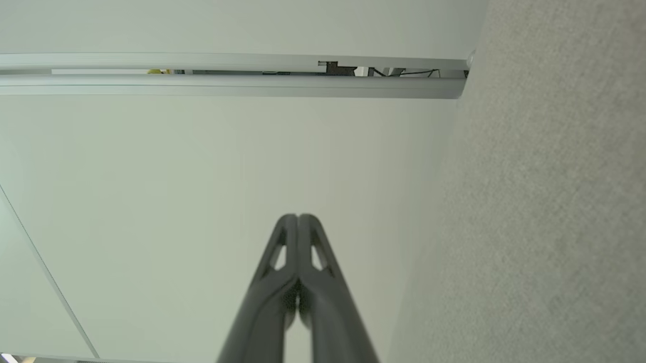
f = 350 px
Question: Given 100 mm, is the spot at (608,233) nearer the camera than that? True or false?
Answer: False.

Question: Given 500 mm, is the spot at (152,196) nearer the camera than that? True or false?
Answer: False.

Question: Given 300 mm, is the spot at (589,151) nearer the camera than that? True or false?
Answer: True.

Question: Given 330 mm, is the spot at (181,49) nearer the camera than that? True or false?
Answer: False.

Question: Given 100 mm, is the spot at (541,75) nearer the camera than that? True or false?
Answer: False.

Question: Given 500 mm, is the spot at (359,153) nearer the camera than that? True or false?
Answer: False.

